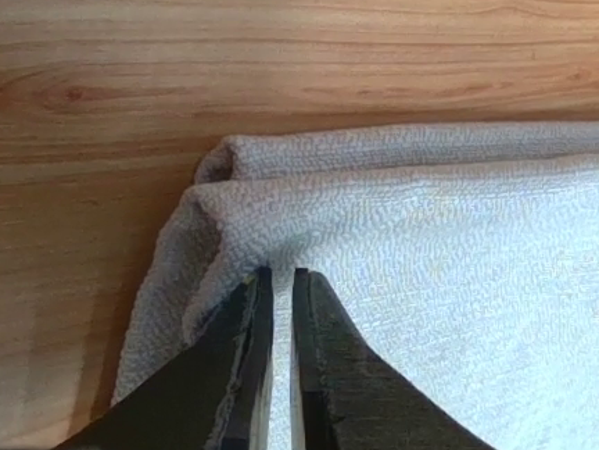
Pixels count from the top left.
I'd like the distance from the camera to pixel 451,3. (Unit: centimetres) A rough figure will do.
About 15cm.
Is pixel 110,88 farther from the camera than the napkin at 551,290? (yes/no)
No
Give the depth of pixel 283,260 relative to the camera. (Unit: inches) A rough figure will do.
Maybe 6in.
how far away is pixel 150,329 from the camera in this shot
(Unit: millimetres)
About 141mm.
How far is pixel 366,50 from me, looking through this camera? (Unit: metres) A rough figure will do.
Estimated at 0.14m.
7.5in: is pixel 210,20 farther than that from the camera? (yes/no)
No
